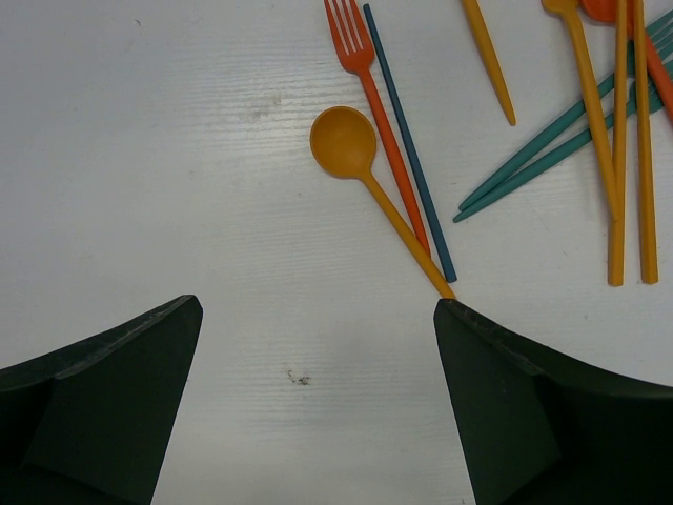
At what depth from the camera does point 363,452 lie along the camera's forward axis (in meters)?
0.293

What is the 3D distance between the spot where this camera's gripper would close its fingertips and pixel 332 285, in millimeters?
132

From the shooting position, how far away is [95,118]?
0.282 m

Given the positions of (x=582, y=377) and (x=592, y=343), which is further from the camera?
(x=592, y=343)

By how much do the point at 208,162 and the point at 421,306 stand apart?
17.4cm

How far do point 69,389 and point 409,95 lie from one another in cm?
24.9

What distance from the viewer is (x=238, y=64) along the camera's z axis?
0.887ft

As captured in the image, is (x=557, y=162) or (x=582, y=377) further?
(x=557, y=162)

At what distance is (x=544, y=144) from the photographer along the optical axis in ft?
0.842

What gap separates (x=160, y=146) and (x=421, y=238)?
0.188 m

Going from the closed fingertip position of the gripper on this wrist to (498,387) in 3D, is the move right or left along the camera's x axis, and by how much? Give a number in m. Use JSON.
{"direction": "right", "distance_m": 0.044}

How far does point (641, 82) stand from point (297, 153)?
21.5cm

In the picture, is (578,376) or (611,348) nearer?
(578,376)

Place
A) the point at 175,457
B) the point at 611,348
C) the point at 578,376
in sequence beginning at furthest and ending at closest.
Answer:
the point at 175,457, the point at 611,348, the point at 578,376

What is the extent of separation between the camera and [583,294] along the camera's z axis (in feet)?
0.883

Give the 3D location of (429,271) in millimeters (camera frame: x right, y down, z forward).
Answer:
(64, 8, 271)

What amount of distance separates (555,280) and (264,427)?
22.6 centimetres

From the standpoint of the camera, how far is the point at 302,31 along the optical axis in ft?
0.870

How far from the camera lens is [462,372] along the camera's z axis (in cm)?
12.0

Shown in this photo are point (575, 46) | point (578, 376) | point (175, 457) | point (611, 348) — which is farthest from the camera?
point (175, 457)

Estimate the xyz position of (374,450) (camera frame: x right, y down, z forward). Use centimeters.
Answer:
(3.1, 13.7, 29.2)

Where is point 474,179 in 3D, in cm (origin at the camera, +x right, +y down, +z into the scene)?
(9.3, -5.2, 26.7)

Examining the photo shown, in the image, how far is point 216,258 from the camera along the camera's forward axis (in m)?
0.286

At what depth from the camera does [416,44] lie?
10.26 inches

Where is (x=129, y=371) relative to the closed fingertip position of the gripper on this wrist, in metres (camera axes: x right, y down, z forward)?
(-0.044, 0.011, -0.050)

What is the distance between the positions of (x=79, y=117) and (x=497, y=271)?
1.002 ft

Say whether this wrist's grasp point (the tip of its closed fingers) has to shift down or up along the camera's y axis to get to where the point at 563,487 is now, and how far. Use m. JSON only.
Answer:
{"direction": "down", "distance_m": 0.023}
